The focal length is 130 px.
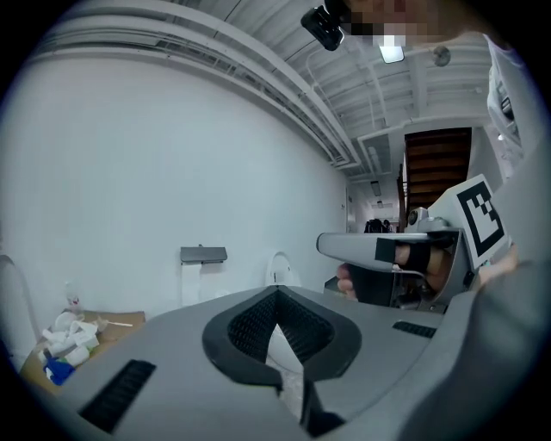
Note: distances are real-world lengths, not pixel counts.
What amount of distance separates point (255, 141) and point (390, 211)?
4.719 meters

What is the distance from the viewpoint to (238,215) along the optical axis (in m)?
0.901

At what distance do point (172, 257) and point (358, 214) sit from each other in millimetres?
3854

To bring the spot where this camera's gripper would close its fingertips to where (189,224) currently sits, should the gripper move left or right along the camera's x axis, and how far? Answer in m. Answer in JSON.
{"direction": "left", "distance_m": 0.508}

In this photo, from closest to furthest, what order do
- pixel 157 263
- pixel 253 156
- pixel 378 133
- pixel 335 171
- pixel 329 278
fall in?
1. pixel 157 263
2. pixel 253 156
3. pixel 378 133
4. pixel 329 278
5. pixel 335 171

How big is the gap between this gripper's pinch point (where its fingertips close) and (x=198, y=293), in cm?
77.7

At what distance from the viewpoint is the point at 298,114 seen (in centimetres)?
124.5

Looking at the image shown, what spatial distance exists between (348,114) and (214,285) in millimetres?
2329

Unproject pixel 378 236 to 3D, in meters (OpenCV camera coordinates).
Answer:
(0.090, 0.013, 0.097)

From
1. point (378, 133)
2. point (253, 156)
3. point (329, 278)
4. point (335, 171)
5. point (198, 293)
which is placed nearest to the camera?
point (198, 293)

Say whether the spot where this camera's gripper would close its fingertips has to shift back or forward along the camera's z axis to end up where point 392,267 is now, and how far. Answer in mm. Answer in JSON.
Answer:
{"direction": "back", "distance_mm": 27}

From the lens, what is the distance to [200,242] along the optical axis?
2.339ft

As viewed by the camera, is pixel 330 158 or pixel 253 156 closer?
pixel 253 156

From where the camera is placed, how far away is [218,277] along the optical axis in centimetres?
77.5

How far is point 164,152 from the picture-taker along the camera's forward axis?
0.563m

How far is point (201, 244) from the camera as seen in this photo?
720 millimetres

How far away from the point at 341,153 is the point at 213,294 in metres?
2.325

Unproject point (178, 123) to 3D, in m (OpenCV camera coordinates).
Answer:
(-0.621, -0.624, 0.595)

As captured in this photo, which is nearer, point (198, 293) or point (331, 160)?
point (198, 293)

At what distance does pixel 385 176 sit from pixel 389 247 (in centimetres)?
342.2

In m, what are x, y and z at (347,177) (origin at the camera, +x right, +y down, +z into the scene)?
(1.653, -1.007, 2.713)

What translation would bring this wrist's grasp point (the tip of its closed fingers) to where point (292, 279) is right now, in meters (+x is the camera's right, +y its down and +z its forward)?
(0.140, 0.479, 1.011)

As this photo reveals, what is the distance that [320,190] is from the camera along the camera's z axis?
5.804 ft

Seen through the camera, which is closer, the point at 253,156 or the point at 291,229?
the point at 253,156

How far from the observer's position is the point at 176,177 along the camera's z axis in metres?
0.623

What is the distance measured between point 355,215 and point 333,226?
1.494 m

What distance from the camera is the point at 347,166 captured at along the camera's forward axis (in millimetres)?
2078
